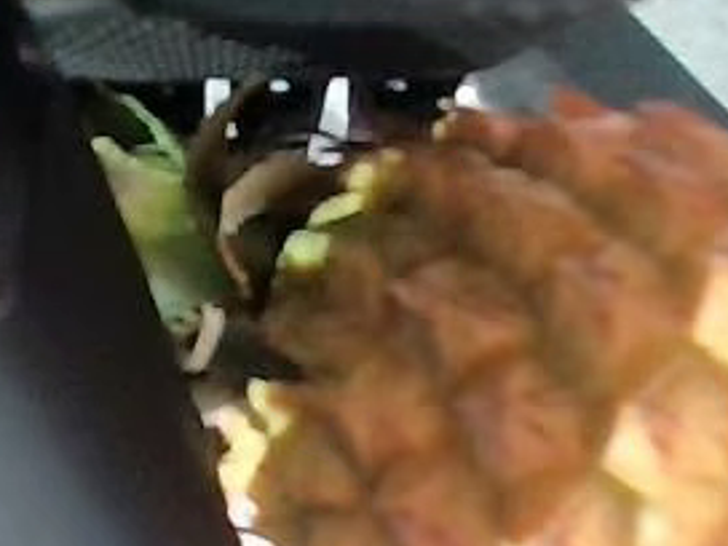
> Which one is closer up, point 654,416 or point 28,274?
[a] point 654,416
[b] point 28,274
[b] point 28,274
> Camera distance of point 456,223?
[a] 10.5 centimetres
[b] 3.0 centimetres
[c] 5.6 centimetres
[a] 10.5 centimetres
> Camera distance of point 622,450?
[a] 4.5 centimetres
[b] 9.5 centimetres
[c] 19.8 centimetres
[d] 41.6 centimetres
[b] 9.5 centimetres
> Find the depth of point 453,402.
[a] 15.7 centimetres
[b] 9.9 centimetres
[b] 9.9 centimetres
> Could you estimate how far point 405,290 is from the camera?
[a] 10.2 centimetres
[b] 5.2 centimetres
[a] 10.2 centimetres
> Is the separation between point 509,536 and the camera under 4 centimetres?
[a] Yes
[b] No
[b] No
